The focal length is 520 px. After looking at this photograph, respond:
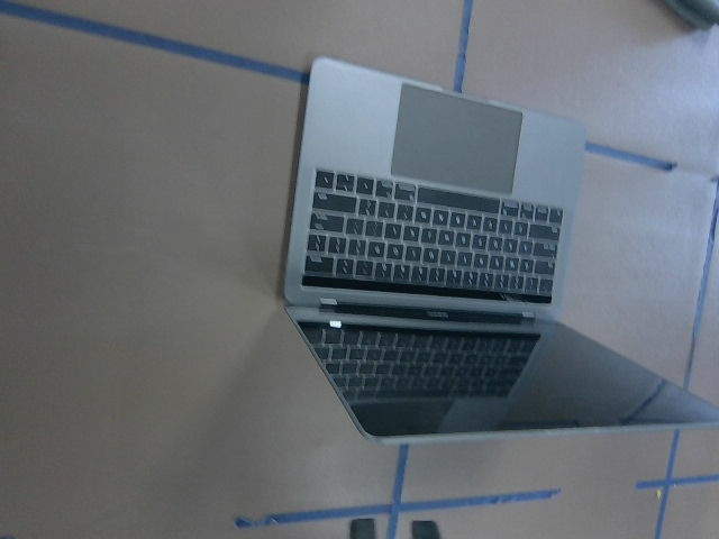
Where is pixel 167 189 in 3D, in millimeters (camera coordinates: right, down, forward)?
(-152, -66, 415)

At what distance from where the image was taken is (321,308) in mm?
465

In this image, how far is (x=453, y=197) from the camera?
50.2 cm

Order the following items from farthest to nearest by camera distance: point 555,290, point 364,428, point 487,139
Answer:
point 555,290 > point 487,139 > point 364,428

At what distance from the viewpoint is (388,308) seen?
1.611ft

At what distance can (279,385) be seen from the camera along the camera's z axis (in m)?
0.466

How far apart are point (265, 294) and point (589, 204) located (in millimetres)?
369

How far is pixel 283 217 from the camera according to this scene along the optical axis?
0.451m

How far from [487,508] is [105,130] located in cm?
52.0

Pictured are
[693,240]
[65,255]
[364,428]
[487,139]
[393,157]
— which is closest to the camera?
[364,428]

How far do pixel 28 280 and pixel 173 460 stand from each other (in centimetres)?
18.4

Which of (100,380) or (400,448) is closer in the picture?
(100,380)

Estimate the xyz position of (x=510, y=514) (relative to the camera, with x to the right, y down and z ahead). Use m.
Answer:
(0.167, 0.269, 0.580)

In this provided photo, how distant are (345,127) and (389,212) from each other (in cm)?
8.5

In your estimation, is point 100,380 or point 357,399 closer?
point 357,399

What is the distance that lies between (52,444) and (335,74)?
374 mm

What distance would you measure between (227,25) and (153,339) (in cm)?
26.0

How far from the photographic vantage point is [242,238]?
440 millimetres

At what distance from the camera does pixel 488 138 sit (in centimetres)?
51.1

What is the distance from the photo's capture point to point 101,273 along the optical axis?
0.403 meters

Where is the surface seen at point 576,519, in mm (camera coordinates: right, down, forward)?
(258, 294, 620)

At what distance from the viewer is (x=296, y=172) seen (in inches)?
17.75
